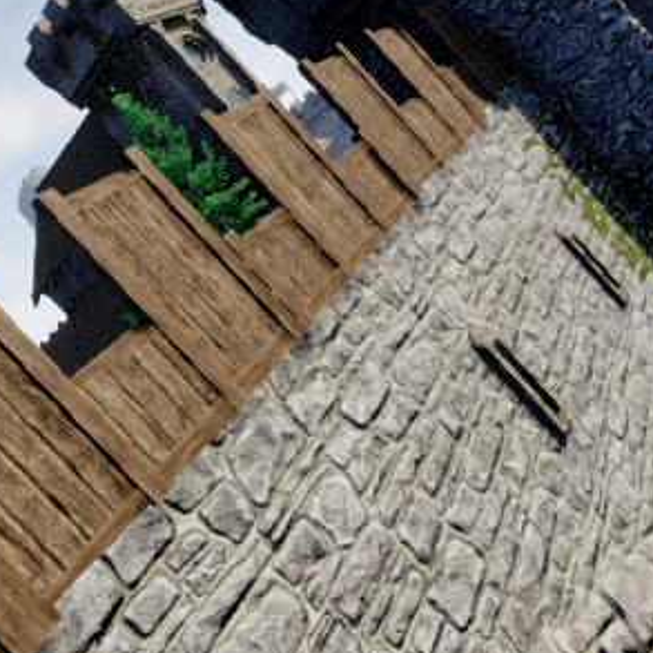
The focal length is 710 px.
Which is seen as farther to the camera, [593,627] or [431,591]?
[593,627]

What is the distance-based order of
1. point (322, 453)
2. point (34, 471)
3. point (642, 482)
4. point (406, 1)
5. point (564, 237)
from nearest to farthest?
point (34, 471), point (322, 453), point (642, 482), point (564, 237), point (406, 1)

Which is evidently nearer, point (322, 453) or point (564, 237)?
point (322, 453)

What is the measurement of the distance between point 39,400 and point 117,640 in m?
1.50

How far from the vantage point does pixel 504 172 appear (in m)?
10.5

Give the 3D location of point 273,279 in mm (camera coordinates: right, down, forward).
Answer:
(-466, -454, 6522)

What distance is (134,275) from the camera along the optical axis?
5.76 m

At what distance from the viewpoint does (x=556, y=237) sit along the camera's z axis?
34.6 ft

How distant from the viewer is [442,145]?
31.7 ft

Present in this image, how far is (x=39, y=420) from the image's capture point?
491 centimetres

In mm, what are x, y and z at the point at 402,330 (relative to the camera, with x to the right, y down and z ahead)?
(792, 10, 7422)

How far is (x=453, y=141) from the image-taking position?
390 inches

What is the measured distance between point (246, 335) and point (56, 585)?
225 centimetres

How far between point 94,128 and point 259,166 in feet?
133

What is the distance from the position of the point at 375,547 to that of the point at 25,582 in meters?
2.63

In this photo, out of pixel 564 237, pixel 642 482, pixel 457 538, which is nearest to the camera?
pixel 457 538

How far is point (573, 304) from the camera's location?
9.91 metres

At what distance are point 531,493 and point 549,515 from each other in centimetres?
28

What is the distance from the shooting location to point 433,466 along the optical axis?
6.86 metres

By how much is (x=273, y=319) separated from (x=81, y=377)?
1.77 m

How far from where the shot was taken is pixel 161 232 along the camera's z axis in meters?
6.09

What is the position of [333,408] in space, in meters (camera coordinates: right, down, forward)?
(0.08, 0.66, 6.43)
